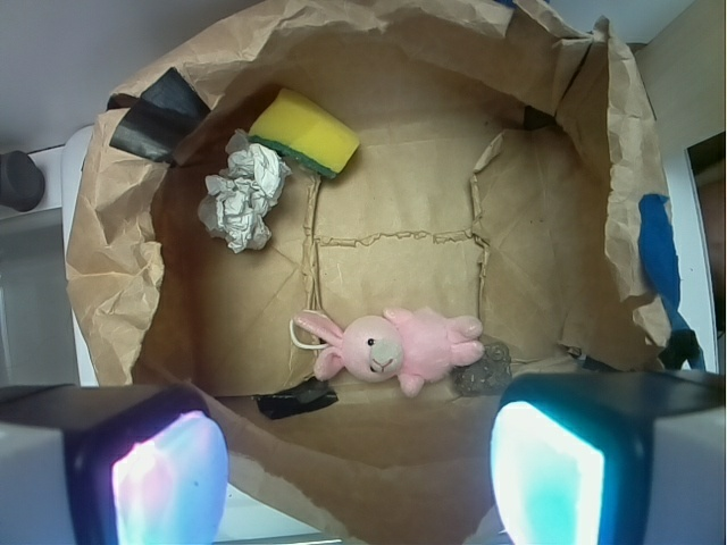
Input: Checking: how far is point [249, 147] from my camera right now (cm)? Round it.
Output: 20 centimeters
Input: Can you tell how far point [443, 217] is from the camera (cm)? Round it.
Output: 24 centimeters
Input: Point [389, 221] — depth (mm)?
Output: 239 millimeters
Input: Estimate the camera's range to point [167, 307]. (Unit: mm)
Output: 218 millimeters
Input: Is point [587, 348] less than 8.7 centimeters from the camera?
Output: no
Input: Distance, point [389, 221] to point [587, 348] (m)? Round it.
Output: 0.14 meters
